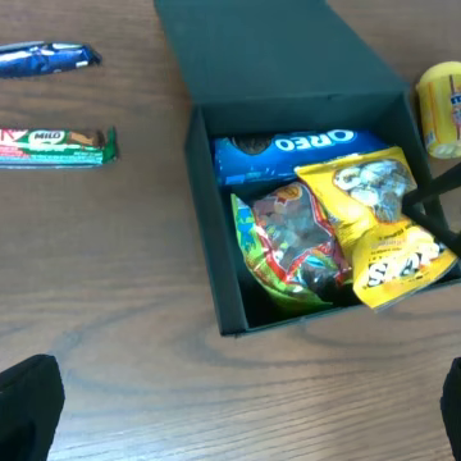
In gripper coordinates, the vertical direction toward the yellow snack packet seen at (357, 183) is down.
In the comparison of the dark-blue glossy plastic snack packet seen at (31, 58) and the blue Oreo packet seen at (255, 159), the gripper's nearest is the blue Oreo packet.
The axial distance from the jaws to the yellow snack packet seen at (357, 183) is 277 mm.
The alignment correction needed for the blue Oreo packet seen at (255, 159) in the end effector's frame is 5 mm right and 31 mm down.
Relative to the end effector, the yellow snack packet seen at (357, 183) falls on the right.
